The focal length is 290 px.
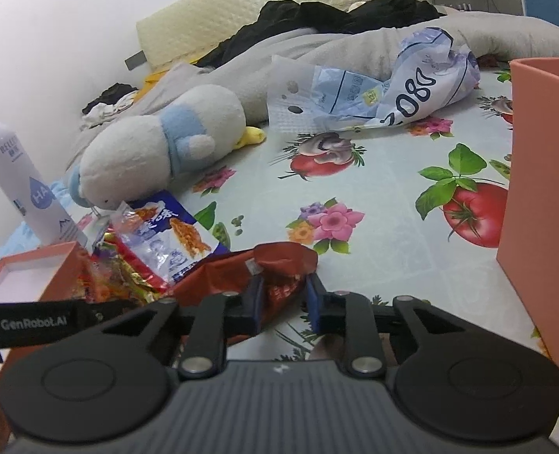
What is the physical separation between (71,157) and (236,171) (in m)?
0.713

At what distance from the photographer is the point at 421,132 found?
0.893ft

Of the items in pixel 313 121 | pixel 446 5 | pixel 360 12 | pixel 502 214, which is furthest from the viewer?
pixel 446 5

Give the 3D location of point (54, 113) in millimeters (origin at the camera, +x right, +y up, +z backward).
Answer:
(-1319, 641, -1218)

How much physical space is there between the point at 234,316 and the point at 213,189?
0.245 meters

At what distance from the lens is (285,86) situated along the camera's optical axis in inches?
14.02

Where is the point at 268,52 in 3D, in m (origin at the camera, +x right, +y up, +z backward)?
(-0.021, 0.303, -0.439)

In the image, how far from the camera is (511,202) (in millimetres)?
115

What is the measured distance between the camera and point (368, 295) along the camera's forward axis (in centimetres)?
16.1

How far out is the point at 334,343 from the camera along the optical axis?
0.478 feet

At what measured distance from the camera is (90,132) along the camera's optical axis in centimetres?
78.2

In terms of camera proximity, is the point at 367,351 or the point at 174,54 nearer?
the point at 367,351

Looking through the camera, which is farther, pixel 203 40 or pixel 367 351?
pixel 203 40

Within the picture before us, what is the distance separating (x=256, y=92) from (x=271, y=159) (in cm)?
12.1

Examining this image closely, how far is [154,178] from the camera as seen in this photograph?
0.304m

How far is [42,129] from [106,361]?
5.765ft

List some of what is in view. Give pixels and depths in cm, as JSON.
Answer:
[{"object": "grey bedding", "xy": [357, 48], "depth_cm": 38.8}, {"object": "crumpled blue-and-white plastic bag", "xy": [415, 90], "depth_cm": 26.2}]

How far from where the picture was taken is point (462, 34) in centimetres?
34.7
